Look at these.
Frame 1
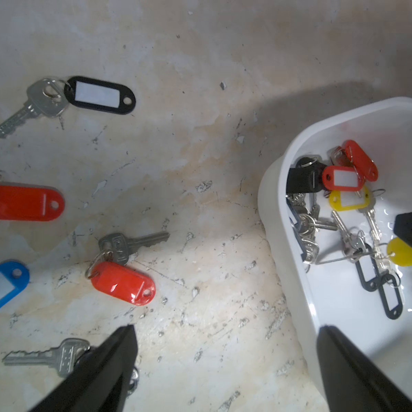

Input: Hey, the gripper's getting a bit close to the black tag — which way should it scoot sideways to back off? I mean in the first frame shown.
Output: right
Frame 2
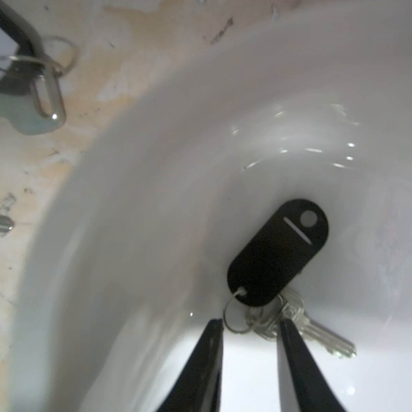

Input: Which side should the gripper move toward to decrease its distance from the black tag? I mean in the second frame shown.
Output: right
